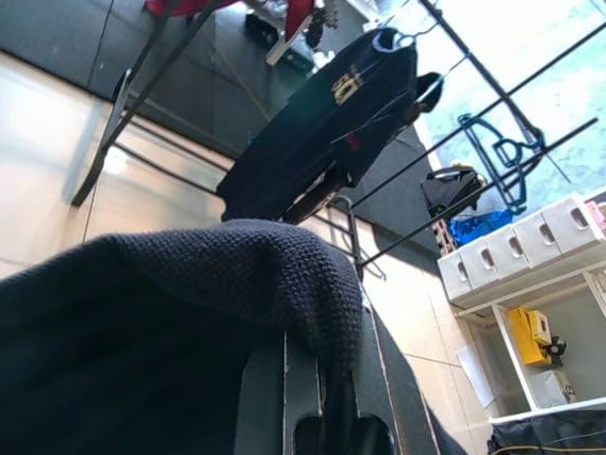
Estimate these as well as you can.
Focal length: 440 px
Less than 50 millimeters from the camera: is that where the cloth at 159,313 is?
no

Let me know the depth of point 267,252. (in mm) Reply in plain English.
In camera coordinates, point 267,252 has a depth of 76 millimeters.

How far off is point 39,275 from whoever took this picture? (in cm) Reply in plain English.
Point 39,275 lies at roughly 8.7 centimeters from the camera.

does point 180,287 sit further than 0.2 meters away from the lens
no

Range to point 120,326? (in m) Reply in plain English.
Seen from the camera, point 120,326 lies at a depth of 0.094 meters.

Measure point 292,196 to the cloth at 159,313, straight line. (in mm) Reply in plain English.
Between point 292,196 and the cloth at 159,313, the distance is 1061 millimeters.

